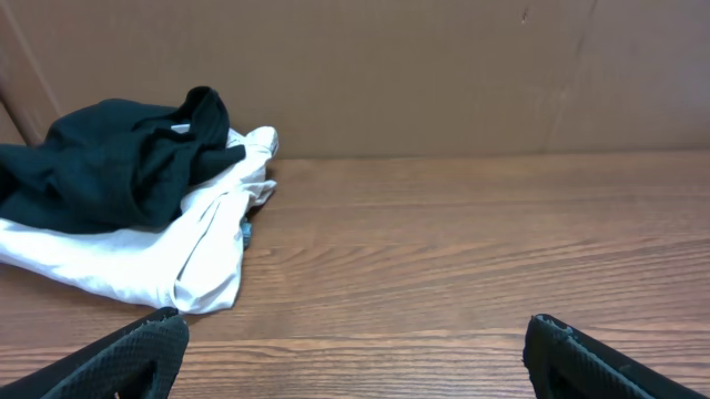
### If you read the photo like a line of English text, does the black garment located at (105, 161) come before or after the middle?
before

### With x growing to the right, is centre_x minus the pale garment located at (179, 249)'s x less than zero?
no

